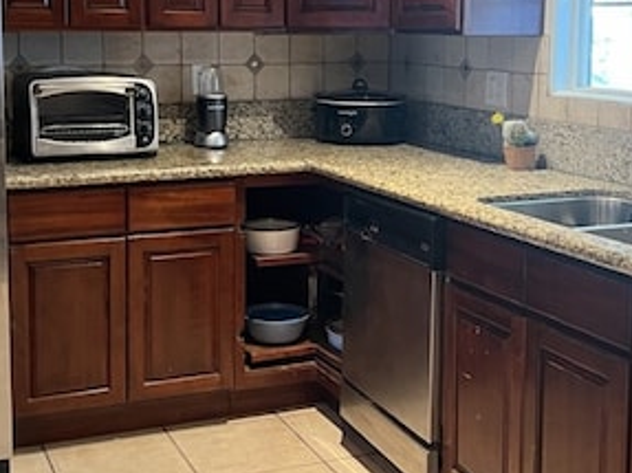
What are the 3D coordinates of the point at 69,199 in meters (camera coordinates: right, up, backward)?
(-0.77, 0.12, -3.14)

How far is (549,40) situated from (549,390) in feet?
4.30

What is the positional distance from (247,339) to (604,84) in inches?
59.1

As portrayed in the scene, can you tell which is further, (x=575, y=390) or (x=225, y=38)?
(x=225, y=38)

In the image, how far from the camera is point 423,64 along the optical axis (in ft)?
12.9

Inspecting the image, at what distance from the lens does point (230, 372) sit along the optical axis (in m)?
3.50

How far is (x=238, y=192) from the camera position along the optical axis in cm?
337

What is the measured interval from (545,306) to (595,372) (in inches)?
8.3

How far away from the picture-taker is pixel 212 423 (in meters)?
3.55

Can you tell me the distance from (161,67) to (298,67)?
569 millimetres

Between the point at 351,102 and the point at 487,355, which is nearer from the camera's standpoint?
the point at 487,355

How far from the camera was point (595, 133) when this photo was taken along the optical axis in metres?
3.02

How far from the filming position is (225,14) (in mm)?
3555

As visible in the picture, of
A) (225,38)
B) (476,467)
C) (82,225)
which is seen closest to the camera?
(476,467)

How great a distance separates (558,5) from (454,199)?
882 mm

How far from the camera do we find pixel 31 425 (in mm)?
3315

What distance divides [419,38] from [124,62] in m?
1.16

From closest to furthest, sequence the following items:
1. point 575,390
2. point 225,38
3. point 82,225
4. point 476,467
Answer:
point 575,390, point 476,467, point 82,225, point 225,38

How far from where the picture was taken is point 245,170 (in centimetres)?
333

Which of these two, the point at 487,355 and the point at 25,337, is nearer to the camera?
the point at 487,355

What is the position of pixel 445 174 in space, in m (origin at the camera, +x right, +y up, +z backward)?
(0.41, 0.19, -3.14)

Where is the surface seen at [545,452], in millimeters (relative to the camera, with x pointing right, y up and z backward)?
(531, -495, -2411)

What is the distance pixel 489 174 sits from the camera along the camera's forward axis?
3146mm
